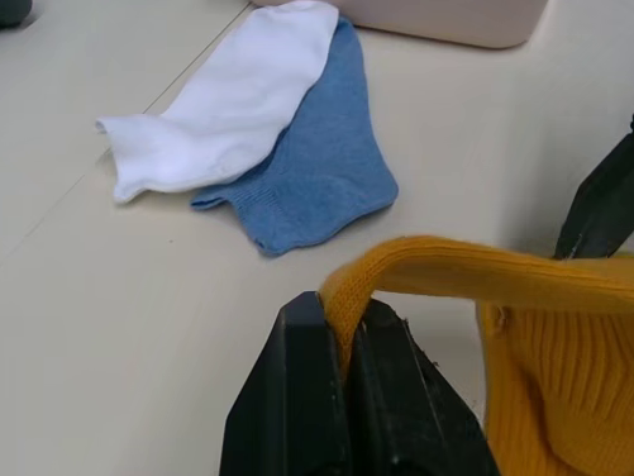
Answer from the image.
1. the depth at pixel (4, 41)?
389 millimetres.
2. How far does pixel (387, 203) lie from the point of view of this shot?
246 millimetres.
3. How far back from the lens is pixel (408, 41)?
361 millimetres.
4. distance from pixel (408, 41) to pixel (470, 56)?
44 millimetres.
